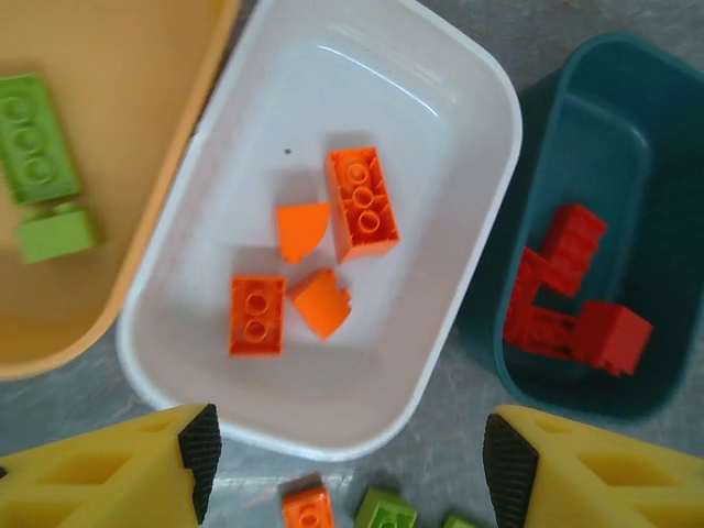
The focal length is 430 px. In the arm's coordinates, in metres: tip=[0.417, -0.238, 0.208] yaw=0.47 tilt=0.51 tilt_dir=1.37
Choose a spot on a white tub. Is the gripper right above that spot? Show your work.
White tub: pixel (363, 77)
Going straight down, the gripper lands at: (259, 308)
Gap right in the image: about 0.073 m
Gap up in the image: about 0.147 m
Image right, in the arm's axes = (cos(yaw), sin(yaw)) = (cos(0.47), sin(0.47)) = (0.892, 0.453)
Image up, in the arm's axes = (-sin(yaw), cos(yaw)) = (-0.453, 0.892)
Move = gap right * image right + gap up * image up = 0.073 * (0.892, 0.453) + 0.147 * (-0.453, 0.892) = (-0.001, 0.164) m
Target = tip + move = (0.417, -0.238) + (-0.001, 0.164) = (0.416, -0.074) m
Length of the move = sqrt((-0.001)^2 + 0.164^2) = 0.164 m
Lined up (within 0.02 m)? 0.164 >= 0.02, so no
